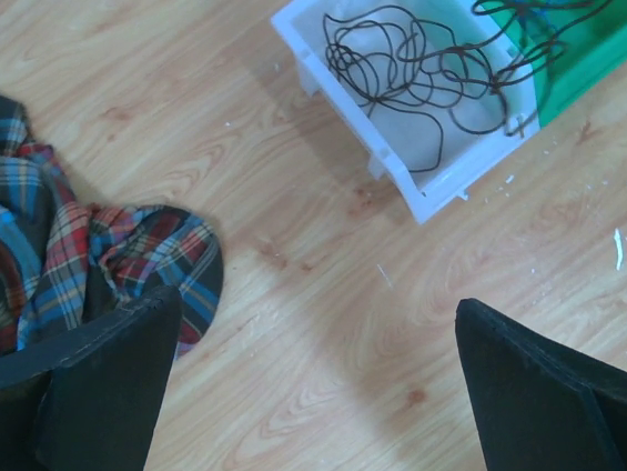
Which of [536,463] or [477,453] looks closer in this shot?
[536,463]

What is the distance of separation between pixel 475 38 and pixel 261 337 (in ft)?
0.935

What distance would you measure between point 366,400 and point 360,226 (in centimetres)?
14.6

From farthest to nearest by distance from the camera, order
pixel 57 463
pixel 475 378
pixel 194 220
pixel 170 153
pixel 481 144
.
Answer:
pixel 170 153
pixel 194 220
pixel 481 144
pixel 475 378
pixel 57 463

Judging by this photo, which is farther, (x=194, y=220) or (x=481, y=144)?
(x=194, y=220)

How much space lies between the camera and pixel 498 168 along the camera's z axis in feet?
1.314

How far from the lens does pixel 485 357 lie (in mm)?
120

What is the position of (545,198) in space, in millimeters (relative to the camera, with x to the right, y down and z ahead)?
(194, -31, 398)

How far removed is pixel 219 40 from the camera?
1.367ft

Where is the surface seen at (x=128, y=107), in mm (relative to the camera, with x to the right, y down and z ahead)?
(-161, -111, 418)

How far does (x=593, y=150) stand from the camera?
15.63 inches

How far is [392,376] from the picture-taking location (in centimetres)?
39.8

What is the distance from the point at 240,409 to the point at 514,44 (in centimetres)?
35.0

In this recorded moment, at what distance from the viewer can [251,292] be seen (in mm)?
407

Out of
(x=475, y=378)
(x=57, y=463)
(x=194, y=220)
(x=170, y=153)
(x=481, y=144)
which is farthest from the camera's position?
(x=170, y=153)

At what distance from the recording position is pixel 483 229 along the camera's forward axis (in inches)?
15.73

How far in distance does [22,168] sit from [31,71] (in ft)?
0.373

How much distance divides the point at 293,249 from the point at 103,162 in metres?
0.181

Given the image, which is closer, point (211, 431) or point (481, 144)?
point (481, 144)

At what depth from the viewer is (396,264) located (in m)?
0.402

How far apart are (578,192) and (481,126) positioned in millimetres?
99

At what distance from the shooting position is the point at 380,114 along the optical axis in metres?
0.404

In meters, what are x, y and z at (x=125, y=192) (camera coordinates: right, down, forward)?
(-0.162, -0.037, 0.415)
